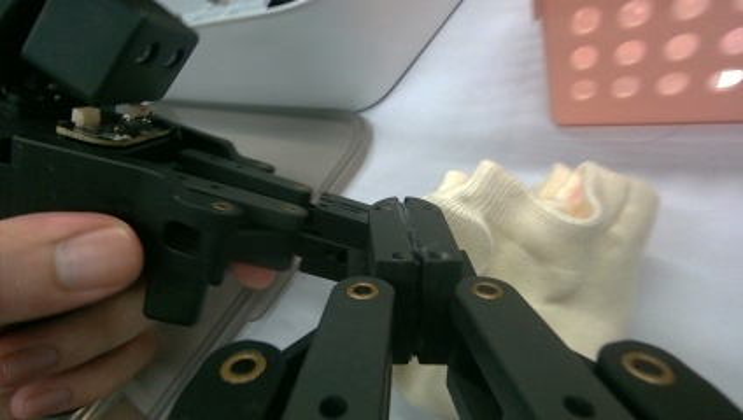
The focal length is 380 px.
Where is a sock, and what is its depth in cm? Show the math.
Pixel: (544, 237)
Opposite edges: (482, 163), (635, 288)
Size in the image = √((635 − 482)² + (288 − 163)²) = 198 px
Physical size ≈ 5.1 cm
Depth = focal length × physical size ÷ size in the image = 380 × 5.1 ÷ 198 = 9.8 cm
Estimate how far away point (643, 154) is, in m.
0.156
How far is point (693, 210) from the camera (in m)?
0.134
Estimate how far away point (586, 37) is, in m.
0.142
